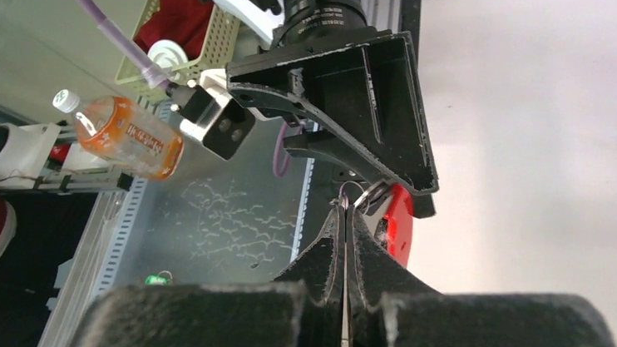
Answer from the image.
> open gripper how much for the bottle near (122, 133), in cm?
9.8 cm
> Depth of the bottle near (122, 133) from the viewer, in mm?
548 mm
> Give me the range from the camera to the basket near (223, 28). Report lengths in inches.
27.6 in
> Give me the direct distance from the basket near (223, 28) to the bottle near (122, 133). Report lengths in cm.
28.8 cm
